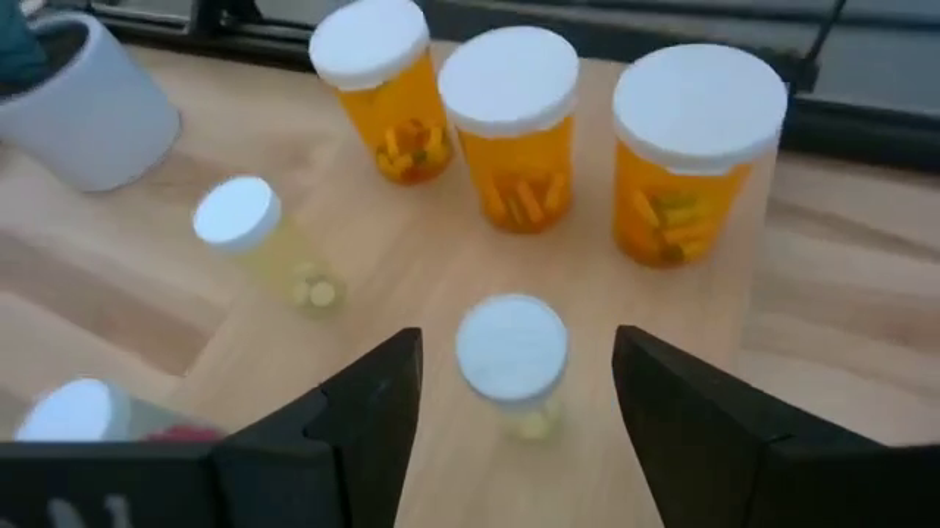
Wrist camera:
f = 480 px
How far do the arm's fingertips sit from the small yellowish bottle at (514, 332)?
0.006 m

